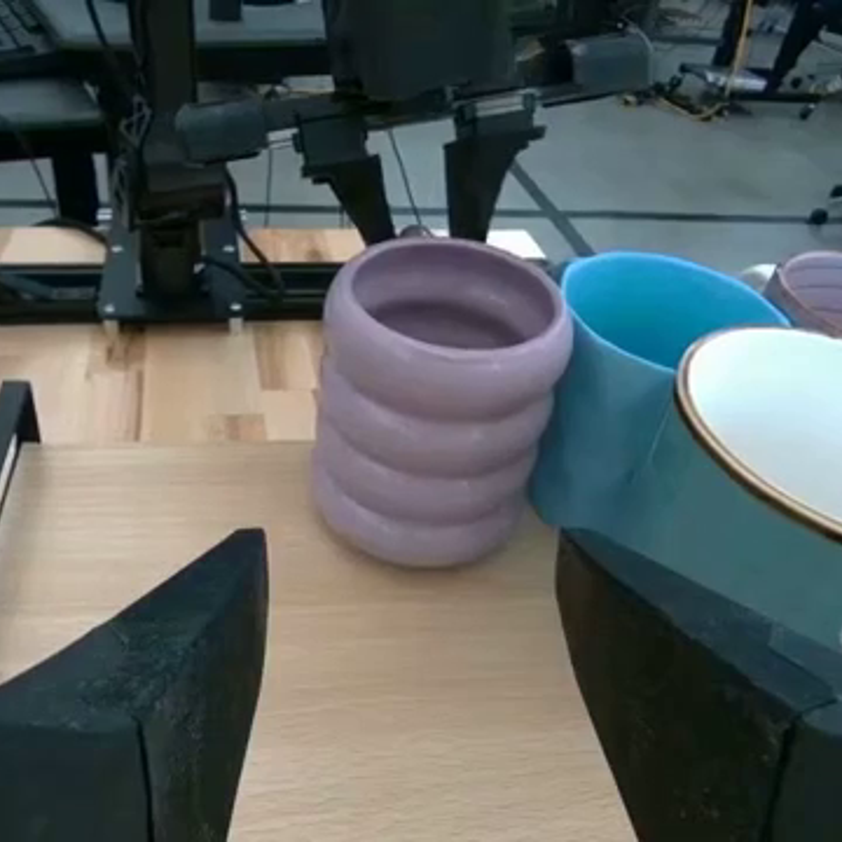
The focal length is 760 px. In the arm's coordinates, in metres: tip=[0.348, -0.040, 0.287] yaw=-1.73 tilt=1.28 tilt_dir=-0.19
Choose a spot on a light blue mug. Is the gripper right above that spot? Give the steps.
Light blue mug: at (644, 300)
Going straight down, the gripper lands: below the picture
Offset right in the picture: about 0.119 m
Offset up in the picture: about 0.206 m
Picture right, in the arm's axes = (cos(yaw), sin(yaw)) = (cos(-1.73), sin(-1.73)) = (-0.159, -0.987)
Picture up, in the arm's axes = (-sin(yaw), cos(yaw)) = (0.987, -0.159)
Move = offset right * picture right + offset up * picture up = 0.119 * (-0.159, -0.987) + 0.206 * (0.987, -0.159) = (0.184, -0.150) m
New position = tip + move = (0.348, -0.040) + (0.184, -0.150) = (0.532, -0.190) m
Length of the move = sqrt(0.184^2 + (-0.150)^2) = 0.237 m
Lined up (within 0.02 m)? 0.237 >= 0.02, so no
